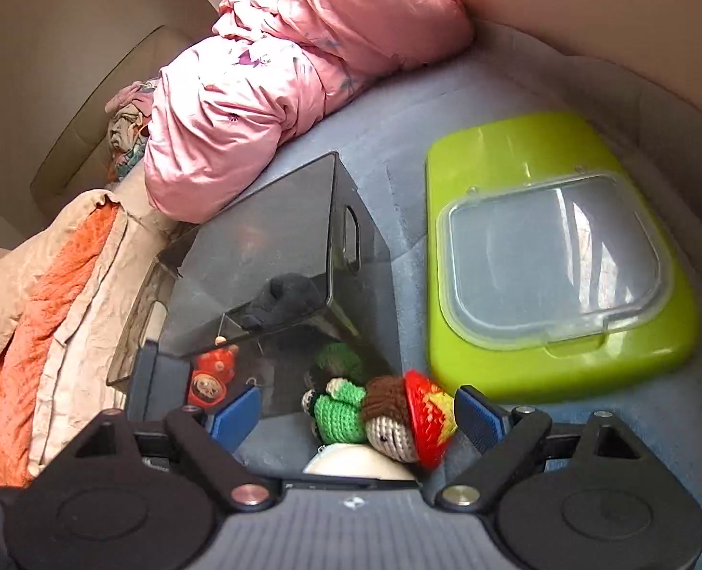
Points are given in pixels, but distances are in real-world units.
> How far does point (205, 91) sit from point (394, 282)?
about 59.7 centimetres
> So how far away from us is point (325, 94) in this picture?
about 76.4 centimetres
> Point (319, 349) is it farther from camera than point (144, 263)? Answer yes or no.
no
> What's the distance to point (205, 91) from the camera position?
about 63.1 centimetres
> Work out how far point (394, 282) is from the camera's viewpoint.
about 37.6 centimetres
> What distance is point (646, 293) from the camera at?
about 20.3 centimetres
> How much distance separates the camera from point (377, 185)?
about 50.5 centimetres
